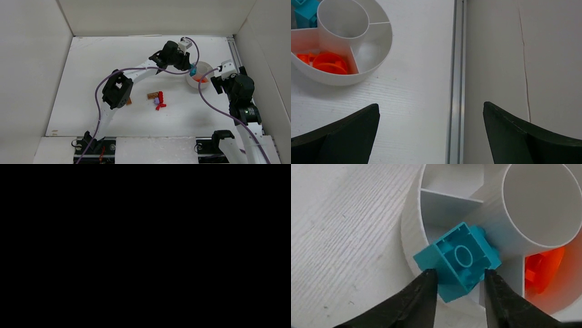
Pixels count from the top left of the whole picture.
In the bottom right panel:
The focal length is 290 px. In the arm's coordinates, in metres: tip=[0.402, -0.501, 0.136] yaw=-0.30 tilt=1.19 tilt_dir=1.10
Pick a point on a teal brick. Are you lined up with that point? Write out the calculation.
Teal brick: at (457, 259)
Where the gripper would land if lowered straight down: (458, 274)
Gap right in the image ≈ 0.000 m
Gap up in the image ≈ 0.008 m
Image right, in the arm's axes = (cos(yaw), sin(yaw)) = (cos(-0.30), sin(-0.30)) = (0.955, -0.296)
Image up, in the arm's axes = (-sin(yaw), cos(yaw)) = (0.296, 0.955)
Move = gap right · image right + gap up · image up = 0.000 · (0.955, -0.296) + 0.008 · (0.296, 0.955) = (0.002, 0.008) m
New position = tip + move = (0.402, -0.501) + (0.002, 0.008) = (0.404, -0.493) m
Length of the move = √(0.002² + 0.008²) = 0.008 m
Lined up (within 0.02 m)? 0.008 < 0.02, so yes
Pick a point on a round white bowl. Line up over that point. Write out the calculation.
Round white bowl: at (415, 206)
Where the gripper would land if lowered straight down: (458, 274)
Gap right in the image ≈ -0.021 m
Gap up in the image ≈ 0.043 m
Image right, in the arm's axes = (cos(yaw), sin(yaw)) = (cos(-0.30), sin(-0.30)) = (0.955, -0.296)
Image up, in the arm's axes = (-sin(yaw), cos(yaw)) = (0.296, 0.955)
Move = gap right · image right + gap up · image up = -0.021 · (0.955, -0.296) + 0.043 · (0.296, 0.955) = (-0.007, 0.047) m
New position = tip + move = (0.402, -0.501) + (-0.007, 0.047) = (0.395, -0.454) m
Length of the move = √((-0.007)² + 0.047²) = 0.048 m
Lined up to begin with (within 0.02 m)? 0.048 ≥ 0.02, so no
